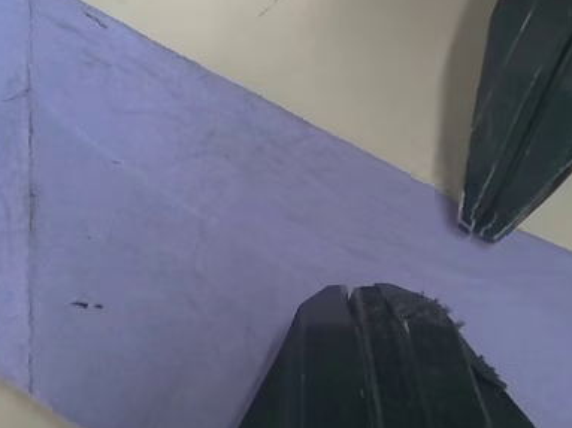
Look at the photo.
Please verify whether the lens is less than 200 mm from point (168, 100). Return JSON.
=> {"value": true}
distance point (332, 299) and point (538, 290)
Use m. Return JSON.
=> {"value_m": 0.043}
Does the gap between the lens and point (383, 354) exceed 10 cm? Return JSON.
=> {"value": false}
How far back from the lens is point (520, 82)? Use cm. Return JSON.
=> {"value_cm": 9.9}
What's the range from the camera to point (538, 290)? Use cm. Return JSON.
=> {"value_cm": 10.2}
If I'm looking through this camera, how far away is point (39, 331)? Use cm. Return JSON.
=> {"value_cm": 9.1}
